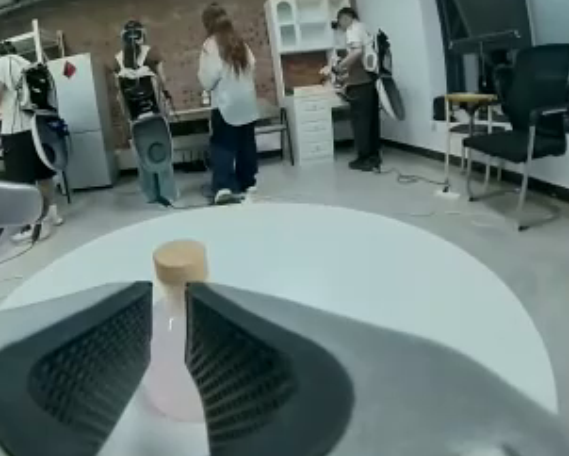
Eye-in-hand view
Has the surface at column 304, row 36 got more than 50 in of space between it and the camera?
yes
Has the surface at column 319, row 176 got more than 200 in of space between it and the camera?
no
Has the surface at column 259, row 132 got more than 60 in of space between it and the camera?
yes
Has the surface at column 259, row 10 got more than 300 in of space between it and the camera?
no
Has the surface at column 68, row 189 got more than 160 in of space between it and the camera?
no
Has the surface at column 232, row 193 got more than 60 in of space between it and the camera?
yes
